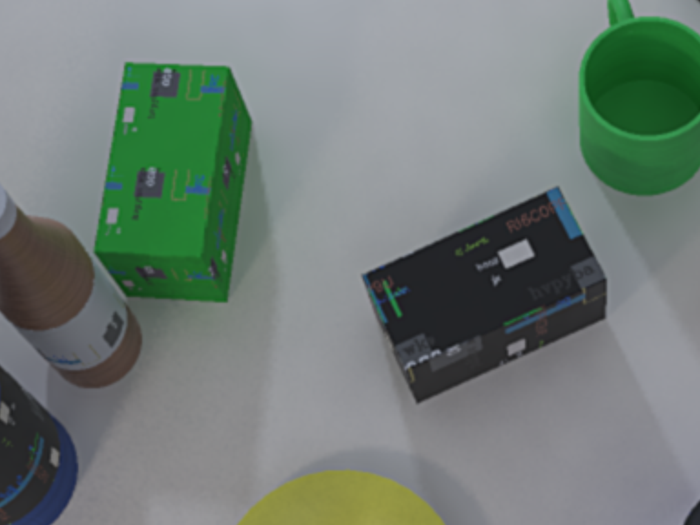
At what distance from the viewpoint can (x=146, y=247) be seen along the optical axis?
3.396ft

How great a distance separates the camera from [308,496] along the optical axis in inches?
40.93

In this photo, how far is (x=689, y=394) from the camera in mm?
1045

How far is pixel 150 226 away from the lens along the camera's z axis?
1.04 m

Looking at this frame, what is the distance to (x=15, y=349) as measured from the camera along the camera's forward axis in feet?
3.64
